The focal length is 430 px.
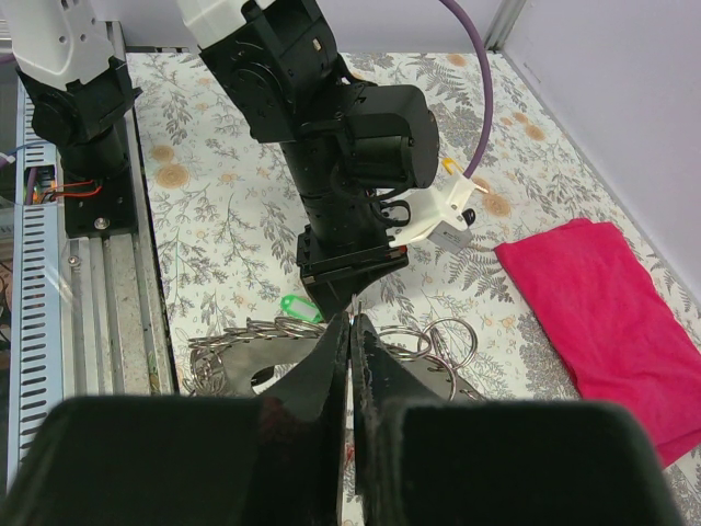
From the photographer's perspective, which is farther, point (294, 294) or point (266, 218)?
point (266, 218)

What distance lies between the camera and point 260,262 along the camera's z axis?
1.628 feet

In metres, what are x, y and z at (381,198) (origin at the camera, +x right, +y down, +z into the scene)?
(0.021, -0.054, 0.333)

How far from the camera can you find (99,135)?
1.463 feet

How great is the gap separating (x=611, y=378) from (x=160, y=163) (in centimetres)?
60.6

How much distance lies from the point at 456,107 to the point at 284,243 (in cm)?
42.7

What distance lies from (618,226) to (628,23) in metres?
0.321

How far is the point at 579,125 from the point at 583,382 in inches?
20.09

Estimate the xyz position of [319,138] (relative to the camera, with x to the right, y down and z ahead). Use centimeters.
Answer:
(-2.5, -9.1, 30.3)

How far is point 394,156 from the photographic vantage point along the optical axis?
289 millimetres

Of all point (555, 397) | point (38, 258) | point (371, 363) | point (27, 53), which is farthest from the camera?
point (555, 397)

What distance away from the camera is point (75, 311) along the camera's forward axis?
42.0cm

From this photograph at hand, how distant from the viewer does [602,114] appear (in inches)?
28.95

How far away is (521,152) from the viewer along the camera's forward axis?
719 millimetres

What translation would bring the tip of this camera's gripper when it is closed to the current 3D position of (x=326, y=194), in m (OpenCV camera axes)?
(-0.021, -0.076, 0.188)

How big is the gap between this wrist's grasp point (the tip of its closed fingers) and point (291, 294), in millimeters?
342

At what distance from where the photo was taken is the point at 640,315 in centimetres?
56.3

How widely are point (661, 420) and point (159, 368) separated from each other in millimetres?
553

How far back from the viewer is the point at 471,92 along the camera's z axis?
2.558 feet

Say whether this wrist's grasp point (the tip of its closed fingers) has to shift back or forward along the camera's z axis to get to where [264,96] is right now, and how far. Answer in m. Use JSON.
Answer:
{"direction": "forward", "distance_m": 0.130}

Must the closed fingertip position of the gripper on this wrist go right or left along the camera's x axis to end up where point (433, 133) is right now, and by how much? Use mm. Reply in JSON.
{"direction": "right", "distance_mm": 56}

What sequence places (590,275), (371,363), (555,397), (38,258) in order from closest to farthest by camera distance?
(371,363), (38,258), (555,397), (590,275)

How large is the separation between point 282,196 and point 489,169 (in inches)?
13.23

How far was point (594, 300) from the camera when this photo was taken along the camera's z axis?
21.93 inches

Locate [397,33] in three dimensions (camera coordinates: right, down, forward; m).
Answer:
(0.084, -0.459, 0.834)

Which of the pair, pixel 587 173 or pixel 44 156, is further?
pixel 587 173
